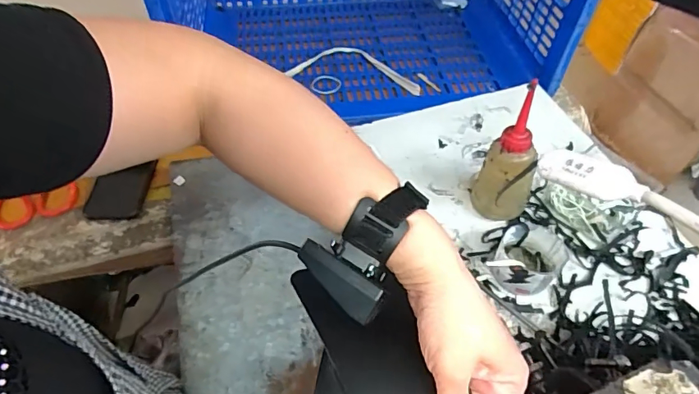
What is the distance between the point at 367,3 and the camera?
0.962 m

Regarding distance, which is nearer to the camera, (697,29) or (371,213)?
(371,213)

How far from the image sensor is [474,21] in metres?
0.933

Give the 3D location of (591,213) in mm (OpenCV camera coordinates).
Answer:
(297, 20, 561)

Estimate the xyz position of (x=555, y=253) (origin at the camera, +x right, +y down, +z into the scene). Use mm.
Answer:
(234, 64, 520)

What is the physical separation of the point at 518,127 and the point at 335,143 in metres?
0.278

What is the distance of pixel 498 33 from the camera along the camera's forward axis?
88.1 cm

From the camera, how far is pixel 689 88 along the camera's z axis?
143.3 cm

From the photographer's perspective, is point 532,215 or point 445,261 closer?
point 445,261

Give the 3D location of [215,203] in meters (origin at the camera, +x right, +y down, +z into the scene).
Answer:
(-0.173, 0.008, 0.588)

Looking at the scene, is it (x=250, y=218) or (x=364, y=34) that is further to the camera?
(x=364, y=34)

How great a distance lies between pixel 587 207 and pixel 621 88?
1547mm

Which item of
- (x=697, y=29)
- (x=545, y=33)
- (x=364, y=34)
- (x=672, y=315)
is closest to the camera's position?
(x=672, y=315)

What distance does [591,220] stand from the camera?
556 mm

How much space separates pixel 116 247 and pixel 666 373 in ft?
2.117

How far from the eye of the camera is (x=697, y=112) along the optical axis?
4.684ft

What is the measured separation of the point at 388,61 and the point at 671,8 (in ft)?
3.608

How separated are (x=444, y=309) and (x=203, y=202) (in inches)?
15.70

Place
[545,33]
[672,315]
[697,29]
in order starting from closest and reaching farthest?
[672,315], [545,33], [697,29]

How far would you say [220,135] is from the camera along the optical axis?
0.981 feet

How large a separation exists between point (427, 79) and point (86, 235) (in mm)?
599

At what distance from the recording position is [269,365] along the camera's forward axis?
1.531ft

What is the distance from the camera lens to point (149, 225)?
649 millimetres
